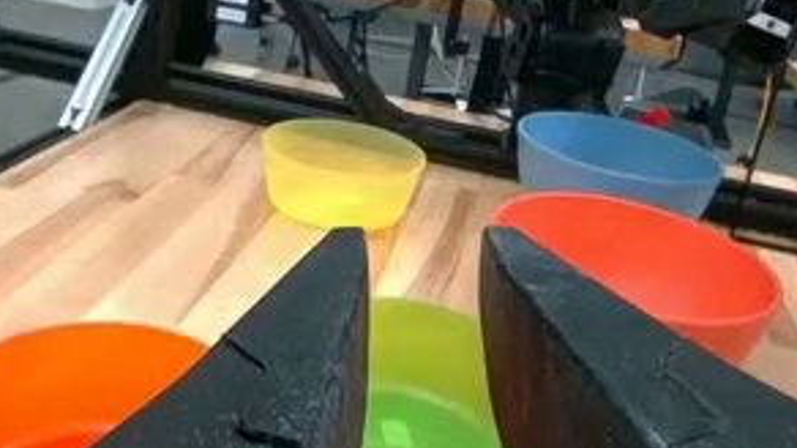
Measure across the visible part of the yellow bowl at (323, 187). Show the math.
Physical size ≈ 10.5 cm
Edge pixels: (267, 170), (419, 178)
Size in pixels = √((419 − 267)² + (178 − 170)²) = 152 px
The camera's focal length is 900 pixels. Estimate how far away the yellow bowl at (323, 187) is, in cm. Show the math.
Depth = focal length × physical size / size in pixels = 900 × 10.5 / 152 = 62.2 cm
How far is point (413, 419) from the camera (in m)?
0.414
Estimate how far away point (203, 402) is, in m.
0.065
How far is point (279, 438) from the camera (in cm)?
6.0
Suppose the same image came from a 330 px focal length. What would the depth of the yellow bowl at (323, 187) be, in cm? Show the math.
Depth = focal length × physical size / size in pixels = 330 × 10.5 / 152 = 22.8 cm
